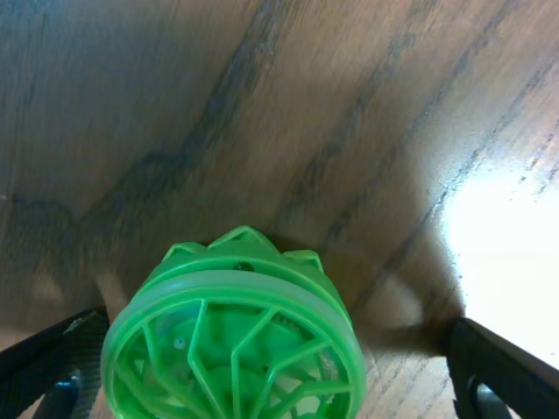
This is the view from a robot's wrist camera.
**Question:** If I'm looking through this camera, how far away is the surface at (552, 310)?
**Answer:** 92 mm

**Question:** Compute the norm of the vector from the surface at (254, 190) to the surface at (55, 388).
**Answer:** 57 mm

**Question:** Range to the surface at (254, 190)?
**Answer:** 81 mm

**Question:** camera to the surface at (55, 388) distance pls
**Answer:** 75 mm

